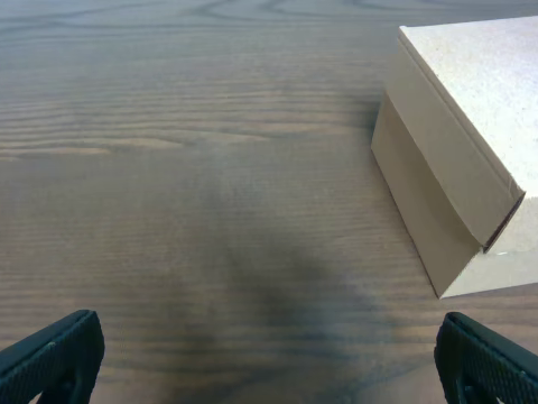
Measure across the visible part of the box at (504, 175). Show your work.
True span ~ 15.7 cm
Edges: (492, 21), (514, 284)
Span in pixels = sqrt((514 - 492)**2 + (284 - 21)**2) = 264 px
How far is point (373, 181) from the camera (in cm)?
27.7
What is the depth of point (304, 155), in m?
0.30
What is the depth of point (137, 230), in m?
0.25
